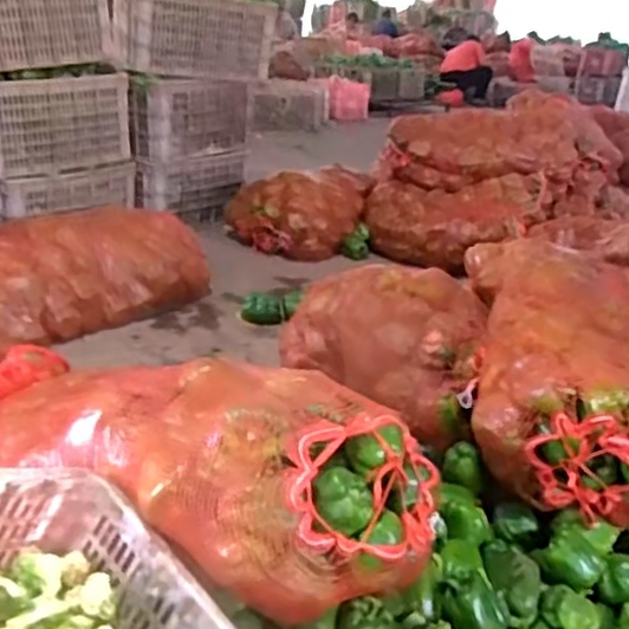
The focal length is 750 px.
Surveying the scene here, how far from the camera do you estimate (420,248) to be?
2278 millimetres

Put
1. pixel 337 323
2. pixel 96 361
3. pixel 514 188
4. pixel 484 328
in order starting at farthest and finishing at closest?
1. pixel 514 188
2. pixel 96 361
3. pixel 337 323
4. pixel 484 328

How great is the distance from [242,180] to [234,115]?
0.758 ft

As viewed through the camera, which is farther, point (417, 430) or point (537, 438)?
point (417, 430)

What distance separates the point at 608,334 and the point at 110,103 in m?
1.690

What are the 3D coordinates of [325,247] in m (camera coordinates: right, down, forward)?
(0.037, -0.212, 2.367)

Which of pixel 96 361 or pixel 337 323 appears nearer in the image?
pixel 337 323

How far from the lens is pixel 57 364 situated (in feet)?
4.241

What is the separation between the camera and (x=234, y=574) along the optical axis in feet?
2.735

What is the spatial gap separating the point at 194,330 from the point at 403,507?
1.149 metres

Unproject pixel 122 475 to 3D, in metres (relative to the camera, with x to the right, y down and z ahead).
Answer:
(-0.237, 0.200, 0.947)

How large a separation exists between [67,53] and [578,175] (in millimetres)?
1537

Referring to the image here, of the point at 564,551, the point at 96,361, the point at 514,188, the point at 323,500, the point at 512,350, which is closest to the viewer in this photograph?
the point at 323,500

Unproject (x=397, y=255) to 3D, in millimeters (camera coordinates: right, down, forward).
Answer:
(264, -185, 2343)

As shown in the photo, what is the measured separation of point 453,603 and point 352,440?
0.308 m

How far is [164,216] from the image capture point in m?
2.107

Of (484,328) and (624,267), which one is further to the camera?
(624,267)

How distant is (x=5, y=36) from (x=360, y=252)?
3.842ft

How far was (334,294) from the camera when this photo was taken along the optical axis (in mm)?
1674

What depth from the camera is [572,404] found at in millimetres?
1115

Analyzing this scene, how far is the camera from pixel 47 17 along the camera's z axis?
2130 mm

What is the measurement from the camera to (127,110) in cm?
234.9

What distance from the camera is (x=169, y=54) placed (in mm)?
2332
